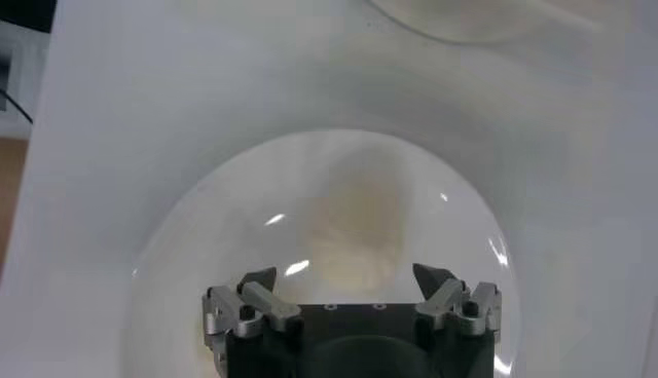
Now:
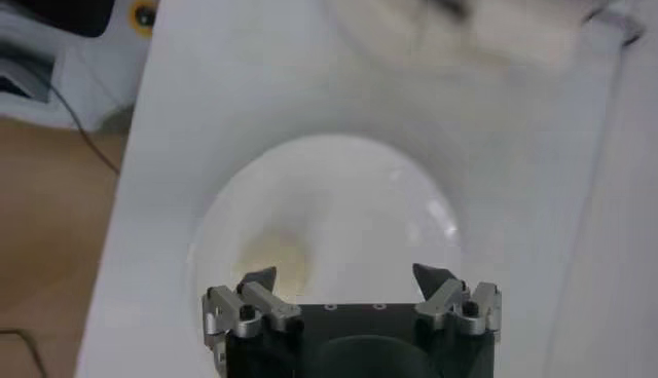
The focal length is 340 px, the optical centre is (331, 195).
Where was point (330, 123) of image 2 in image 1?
[325, 117]
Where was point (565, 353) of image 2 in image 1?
out of view
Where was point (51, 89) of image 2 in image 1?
[6, 97]
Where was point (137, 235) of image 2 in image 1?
[43, 290]
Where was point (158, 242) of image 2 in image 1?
[77, 299]
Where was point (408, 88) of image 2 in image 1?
[434, 65]
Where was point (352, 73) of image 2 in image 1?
[354, 45]
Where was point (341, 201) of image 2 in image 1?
[345, 228]
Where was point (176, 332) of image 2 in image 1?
out of view
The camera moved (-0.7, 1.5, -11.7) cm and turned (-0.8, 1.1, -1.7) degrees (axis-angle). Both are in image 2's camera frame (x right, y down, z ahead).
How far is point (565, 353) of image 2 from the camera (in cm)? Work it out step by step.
Match in image 1: out of view, so can't triangulate
Depth ≈ 48.2 cm
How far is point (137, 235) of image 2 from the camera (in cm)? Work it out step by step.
Match in image 1: (43, 290)
Lens distortion: small
Without the rotation = (43, 290) rotated by (0.8, -1.1, 1.7) degrees = (30, 278)
Disparity in x = 30 - 137 = -107 px
Pixels from centre = 30 - 331 = -301 px
Depth = (focal length · move right - pixels from centre · move ahead) / disparity = (340 · (-0.7) - (-301) · (-11.7)) / (-107) = (-238 - 3521.7) / (-107) = -3759.7 / (-107) = 35.1 cm
